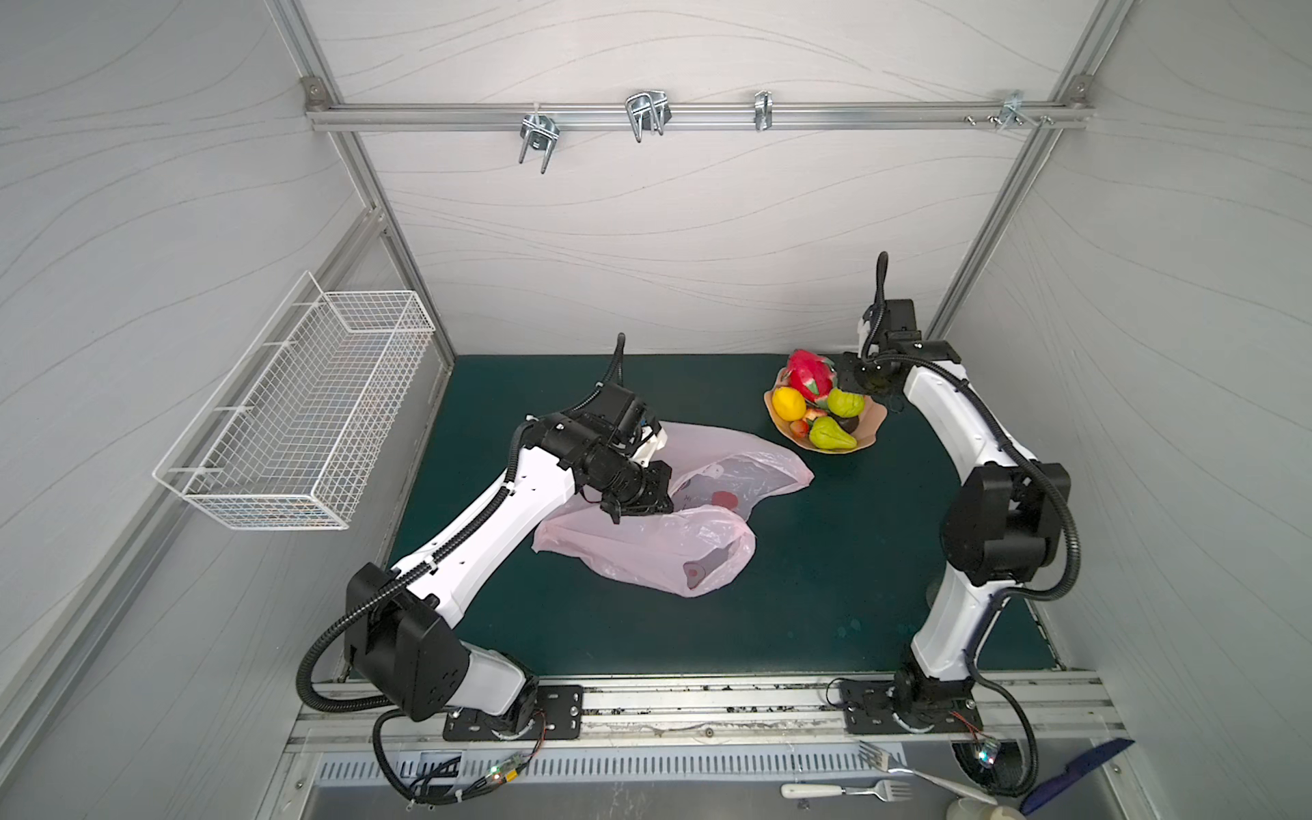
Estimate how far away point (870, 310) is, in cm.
75.8
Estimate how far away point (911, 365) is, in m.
0.651
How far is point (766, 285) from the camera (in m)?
1.102
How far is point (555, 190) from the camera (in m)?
0.947
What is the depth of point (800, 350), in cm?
109.9
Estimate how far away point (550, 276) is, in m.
1.100
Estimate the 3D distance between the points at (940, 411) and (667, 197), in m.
0.627
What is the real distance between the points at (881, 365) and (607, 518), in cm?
42.4
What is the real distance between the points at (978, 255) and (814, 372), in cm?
41.6
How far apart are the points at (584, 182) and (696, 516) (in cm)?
65.0
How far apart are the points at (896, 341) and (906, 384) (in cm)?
6.6
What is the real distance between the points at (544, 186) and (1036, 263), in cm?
92.6
